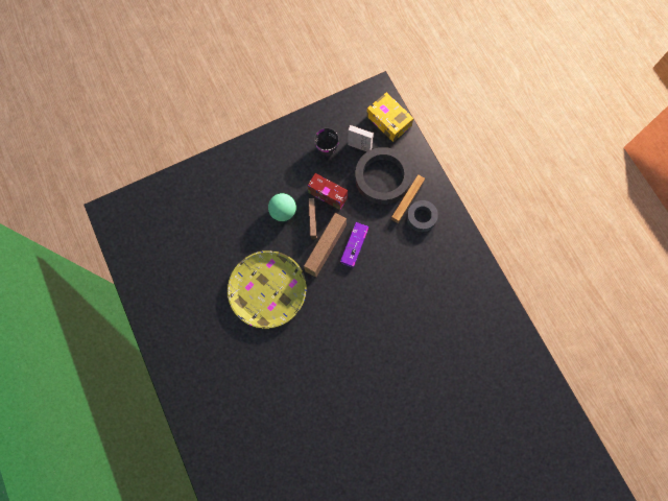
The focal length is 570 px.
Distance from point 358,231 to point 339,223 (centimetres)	4.4 cm
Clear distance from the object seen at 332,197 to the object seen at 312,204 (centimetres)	1.1 cm
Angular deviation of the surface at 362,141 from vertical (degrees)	1°
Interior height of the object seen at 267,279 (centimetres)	1.2 cm
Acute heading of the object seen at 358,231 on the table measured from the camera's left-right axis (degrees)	69°
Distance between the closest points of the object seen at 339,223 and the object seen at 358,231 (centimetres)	1.5 cm
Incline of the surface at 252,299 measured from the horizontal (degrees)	0°
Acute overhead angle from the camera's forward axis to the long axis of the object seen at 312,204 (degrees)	1°
